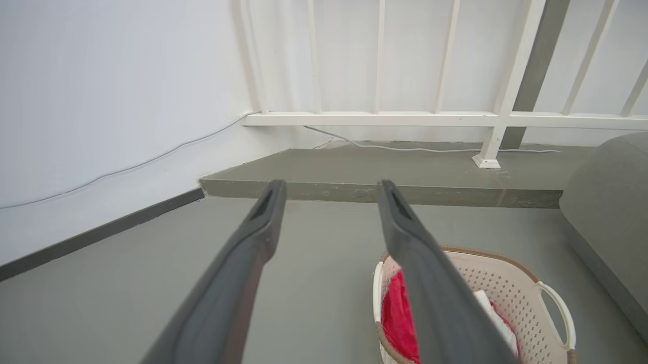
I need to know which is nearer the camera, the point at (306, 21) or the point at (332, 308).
point at (332, 308)
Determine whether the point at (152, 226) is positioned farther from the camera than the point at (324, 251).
Yes.
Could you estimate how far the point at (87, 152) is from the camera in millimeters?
646
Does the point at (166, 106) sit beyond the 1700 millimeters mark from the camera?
No.
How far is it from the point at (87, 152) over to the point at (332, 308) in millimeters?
762
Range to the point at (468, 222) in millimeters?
725
